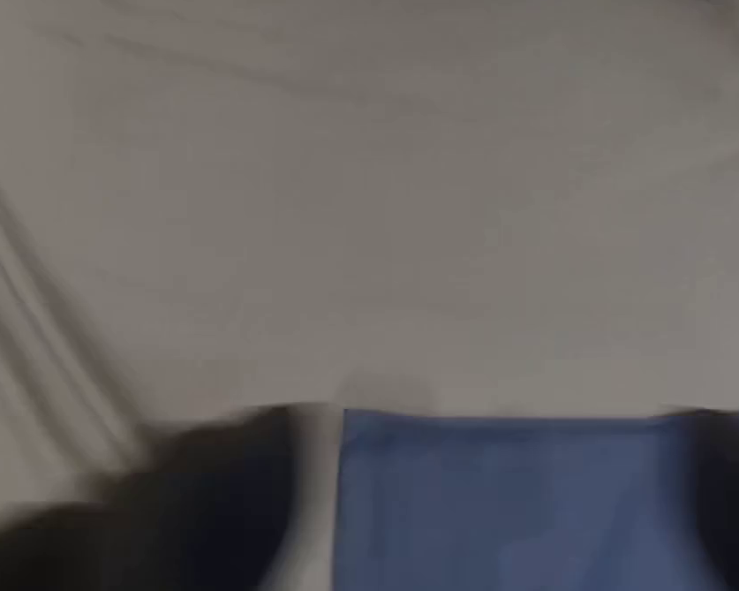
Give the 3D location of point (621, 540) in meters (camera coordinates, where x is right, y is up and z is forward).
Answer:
(0.116, -0.130, 0.216)

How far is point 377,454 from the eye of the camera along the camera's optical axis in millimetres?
247

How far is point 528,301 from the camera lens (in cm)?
31.9

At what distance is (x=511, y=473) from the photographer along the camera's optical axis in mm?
240

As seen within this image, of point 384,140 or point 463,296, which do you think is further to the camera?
point 384,140

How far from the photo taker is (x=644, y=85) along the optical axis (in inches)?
19.59

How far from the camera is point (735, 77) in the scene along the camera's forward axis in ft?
1.77

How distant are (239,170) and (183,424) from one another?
0.20 metres

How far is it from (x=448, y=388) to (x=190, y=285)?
171 millimetres

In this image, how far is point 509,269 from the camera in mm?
335

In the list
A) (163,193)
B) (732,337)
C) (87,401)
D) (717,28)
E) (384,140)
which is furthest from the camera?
(717,28)

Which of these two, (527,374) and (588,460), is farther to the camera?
(527,374)

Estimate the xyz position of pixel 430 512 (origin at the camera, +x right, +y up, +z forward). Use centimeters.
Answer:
(2.4, -10.5, 23.0)

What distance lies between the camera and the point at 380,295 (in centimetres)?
31.9

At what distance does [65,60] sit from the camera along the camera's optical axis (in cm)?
45.8

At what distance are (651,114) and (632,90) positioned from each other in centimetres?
4.9

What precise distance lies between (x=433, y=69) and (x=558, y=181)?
0.19 metres

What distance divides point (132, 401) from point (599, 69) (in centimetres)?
57.5

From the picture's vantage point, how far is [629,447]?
9.66 inches

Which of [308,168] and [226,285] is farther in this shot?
[308,168]

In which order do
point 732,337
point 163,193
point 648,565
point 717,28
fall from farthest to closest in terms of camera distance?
point 717,28, point 163,193, point 732,337, point 648,565

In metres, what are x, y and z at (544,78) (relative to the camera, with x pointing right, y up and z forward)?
(0.186, 0.236, 0.485)

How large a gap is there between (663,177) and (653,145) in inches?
1.98
